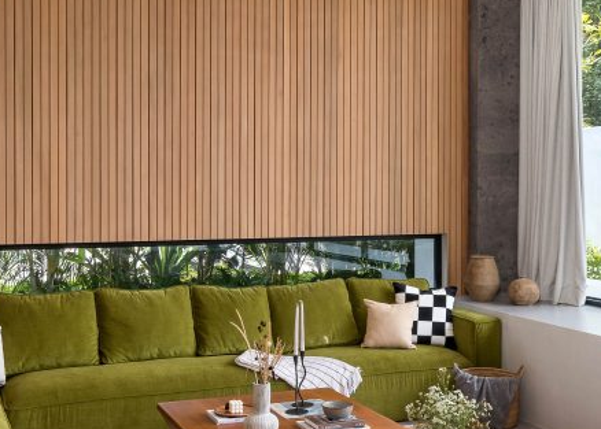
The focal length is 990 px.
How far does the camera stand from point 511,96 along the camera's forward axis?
22.4ft

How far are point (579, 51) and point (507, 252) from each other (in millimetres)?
1509

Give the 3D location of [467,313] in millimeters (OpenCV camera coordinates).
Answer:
(1043, 618, 6083)

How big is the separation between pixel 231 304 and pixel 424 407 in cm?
290

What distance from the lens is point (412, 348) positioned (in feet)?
19.6

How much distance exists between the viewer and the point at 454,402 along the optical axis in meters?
3.08

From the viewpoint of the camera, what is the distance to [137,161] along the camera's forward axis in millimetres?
6086

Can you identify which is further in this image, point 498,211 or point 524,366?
point 498,211

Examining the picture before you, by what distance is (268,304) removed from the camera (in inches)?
238

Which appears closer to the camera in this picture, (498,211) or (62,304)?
(62,304)

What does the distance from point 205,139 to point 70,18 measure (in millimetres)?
1031

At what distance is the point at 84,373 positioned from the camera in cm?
529

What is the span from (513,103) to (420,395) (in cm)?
229

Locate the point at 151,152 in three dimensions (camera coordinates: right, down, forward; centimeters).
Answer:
(-89, -37, 611)

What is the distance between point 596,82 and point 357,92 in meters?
1.56

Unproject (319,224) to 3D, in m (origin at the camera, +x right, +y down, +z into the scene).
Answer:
(0.13, 0.06, 6.51)

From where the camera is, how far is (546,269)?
648cm

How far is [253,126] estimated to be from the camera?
6344 mm

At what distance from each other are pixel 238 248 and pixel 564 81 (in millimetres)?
2357

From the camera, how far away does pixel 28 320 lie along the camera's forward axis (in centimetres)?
550
